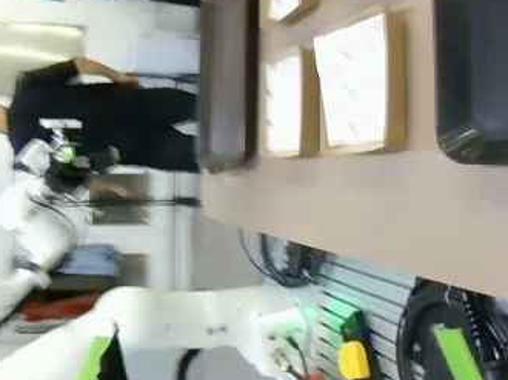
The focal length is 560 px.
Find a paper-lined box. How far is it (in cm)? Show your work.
Pixel: (359, 56)
Opposite edges: (358, 20), (364, 153)
Size in the image = √((364 − 358)² + (153 − 20)²) = 133 px
True size ≈ 14.7 cm
Depth = focal length × true size ÷ size in the image = 560 × 14.7 ÷ 133 = 61.9 cm
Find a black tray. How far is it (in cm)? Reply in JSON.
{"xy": [228, 2], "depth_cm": 103.2}
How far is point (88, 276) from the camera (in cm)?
405.0
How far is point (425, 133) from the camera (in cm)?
51.7
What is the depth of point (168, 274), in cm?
435.5
